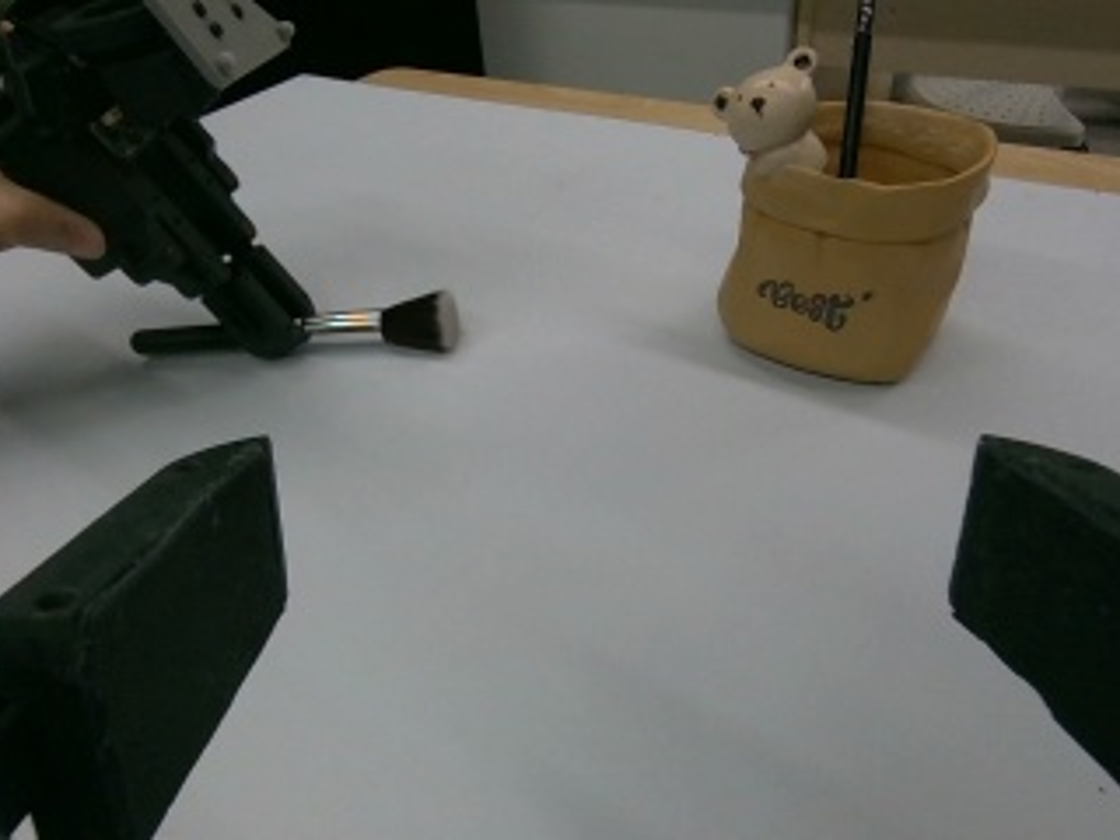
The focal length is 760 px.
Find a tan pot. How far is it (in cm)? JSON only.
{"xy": [852, 246], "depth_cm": 24.0}
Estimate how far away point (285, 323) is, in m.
0.317
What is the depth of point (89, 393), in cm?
32.8
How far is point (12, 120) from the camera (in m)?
0.237
